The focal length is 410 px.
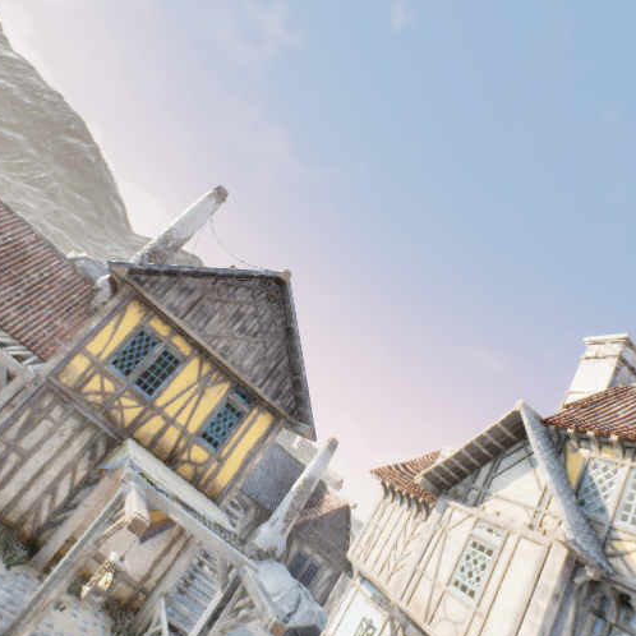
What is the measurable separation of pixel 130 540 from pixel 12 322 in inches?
280

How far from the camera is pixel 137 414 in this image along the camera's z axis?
33.9ft

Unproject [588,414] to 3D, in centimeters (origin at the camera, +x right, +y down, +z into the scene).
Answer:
(713, 250, 1176)

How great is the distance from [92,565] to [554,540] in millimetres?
10454

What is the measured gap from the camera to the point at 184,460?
10.8 meters

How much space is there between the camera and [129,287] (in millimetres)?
10456

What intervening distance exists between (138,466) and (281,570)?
1572cm

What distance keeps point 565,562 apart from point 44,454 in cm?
1153

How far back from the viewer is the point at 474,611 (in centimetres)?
979

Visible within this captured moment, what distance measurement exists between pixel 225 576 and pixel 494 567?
6148 millimetres

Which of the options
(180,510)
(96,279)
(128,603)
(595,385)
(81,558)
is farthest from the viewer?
(96,279)

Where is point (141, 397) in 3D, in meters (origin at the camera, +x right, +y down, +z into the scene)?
(-4.59, 2.01, 10.39)

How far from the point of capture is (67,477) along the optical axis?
962 centimetres

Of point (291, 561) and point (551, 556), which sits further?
point (291, 561)

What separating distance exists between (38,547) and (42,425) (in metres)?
2.66

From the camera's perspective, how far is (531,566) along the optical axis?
9.53m

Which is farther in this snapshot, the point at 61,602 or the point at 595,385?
the point at 595,385

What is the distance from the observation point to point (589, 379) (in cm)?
1439

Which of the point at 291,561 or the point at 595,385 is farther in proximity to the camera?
the point at 291,561

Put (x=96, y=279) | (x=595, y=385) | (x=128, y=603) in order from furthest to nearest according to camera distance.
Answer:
(x=96, y=279) > (x=595, y=385) > (x=128, y=603)

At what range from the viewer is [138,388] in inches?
409

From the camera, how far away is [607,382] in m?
13.8

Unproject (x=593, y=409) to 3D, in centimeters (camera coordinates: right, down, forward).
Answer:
(747, 243, 1208)
